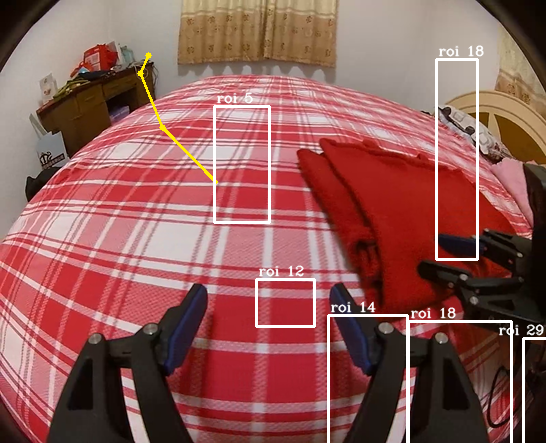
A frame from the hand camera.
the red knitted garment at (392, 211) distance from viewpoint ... 169 mm.
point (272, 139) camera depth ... 313 mm.
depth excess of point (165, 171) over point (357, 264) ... 85 mm.
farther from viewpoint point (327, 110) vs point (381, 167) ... Point (327, 110).
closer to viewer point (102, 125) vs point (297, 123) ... Point (297, 123).
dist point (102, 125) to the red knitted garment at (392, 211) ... 1824 mm.
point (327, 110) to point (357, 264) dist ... 473 mm.
